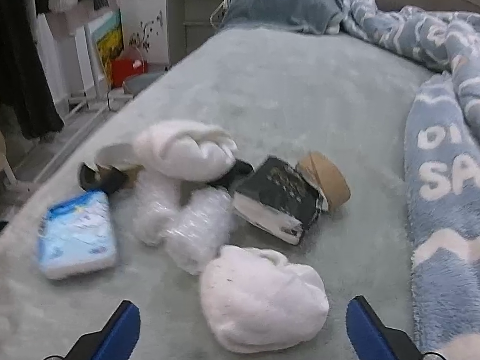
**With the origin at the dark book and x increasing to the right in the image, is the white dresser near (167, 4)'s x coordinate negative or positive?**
negative

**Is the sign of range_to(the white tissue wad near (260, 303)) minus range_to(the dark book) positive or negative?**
negative

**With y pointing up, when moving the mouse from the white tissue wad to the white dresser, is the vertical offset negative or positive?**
positive

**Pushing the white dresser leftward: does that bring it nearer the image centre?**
no

